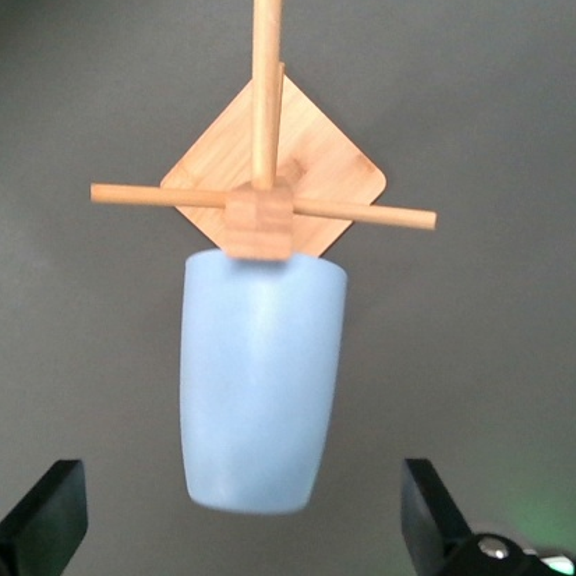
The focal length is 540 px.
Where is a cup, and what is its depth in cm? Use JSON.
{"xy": [260, 320], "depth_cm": 21.8}
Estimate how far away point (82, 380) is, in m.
0.575
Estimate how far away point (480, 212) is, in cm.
53.1
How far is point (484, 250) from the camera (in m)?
0.539
